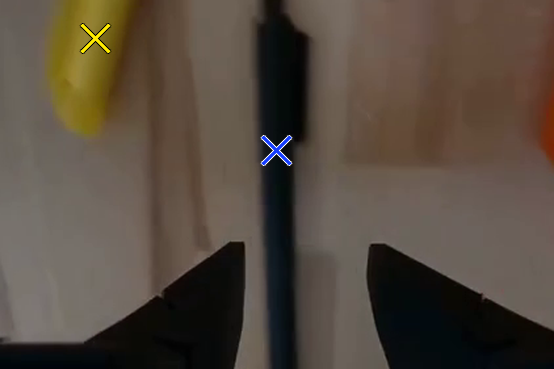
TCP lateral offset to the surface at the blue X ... left 1 centimeter
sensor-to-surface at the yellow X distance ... 11 centimeters
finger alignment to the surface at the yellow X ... left 6 centimeters; up 6 centimeters
